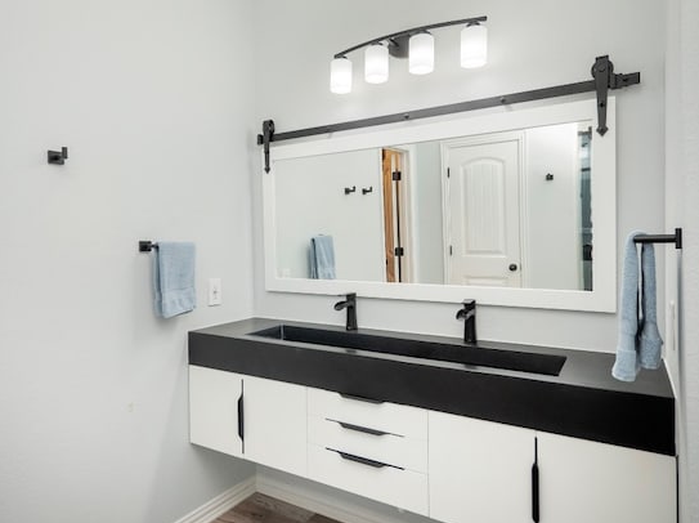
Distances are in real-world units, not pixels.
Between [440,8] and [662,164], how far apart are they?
102cm

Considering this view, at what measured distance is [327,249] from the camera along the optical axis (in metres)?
2.31

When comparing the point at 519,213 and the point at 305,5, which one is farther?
the point at 305,5

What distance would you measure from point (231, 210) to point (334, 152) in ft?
1.90

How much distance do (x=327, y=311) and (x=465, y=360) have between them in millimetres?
701

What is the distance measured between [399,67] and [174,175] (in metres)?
1.07

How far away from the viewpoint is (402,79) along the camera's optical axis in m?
2.05

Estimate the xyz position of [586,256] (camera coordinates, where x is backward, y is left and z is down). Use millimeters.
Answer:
(-1722, -823, -16)

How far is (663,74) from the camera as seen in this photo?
5.12ft

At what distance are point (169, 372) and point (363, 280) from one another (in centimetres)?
94

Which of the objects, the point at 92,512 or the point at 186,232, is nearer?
the point at 92,512

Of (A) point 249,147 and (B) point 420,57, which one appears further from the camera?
(A) point 249,147

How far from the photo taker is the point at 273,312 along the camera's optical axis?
2438 millimetres

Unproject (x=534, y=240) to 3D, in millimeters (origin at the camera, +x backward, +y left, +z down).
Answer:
(-1819, -684, -79)

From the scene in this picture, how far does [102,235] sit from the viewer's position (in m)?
1.76

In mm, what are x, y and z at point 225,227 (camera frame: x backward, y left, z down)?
(-2309, 600, -166)

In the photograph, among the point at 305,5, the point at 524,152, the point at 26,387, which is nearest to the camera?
the point at 26,387

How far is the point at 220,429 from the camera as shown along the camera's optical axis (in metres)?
2.03

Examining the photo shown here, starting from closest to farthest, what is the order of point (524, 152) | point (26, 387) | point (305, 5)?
point (26, 387) → point (524, 152) → point (305, 5)

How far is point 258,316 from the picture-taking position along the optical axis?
2487 millimetres

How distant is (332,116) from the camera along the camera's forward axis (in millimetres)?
2231

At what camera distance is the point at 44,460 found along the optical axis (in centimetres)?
159

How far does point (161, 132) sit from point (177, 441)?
52.3 inches
